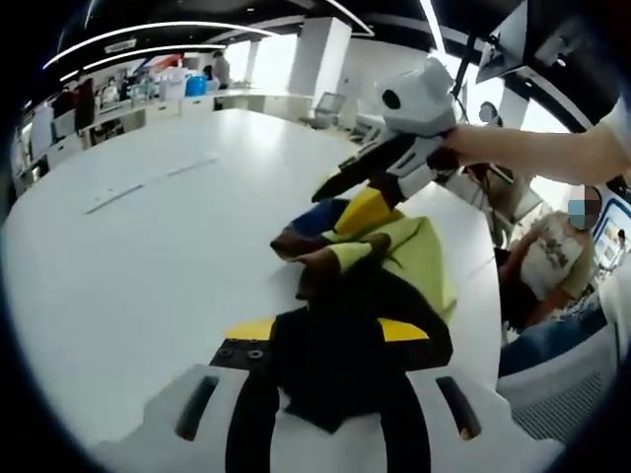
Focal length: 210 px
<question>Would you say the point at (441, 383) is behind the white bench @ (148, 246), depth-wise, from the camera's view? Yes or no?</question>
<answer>No.</answer>
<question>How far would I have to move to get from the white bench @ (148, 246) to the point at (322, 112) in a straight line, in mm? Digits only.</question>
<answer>3177</answer>
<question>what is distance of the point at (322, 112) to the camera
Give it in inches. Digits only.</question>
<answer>108.8</answer>
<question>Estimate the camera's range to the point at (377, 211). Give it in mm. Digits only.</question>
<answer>172</answer>
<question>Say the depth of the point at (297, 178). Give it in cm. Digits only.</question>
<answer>36.0</answer>
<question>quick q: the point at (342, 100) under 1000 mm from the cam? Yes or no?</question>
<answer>No.</answer>
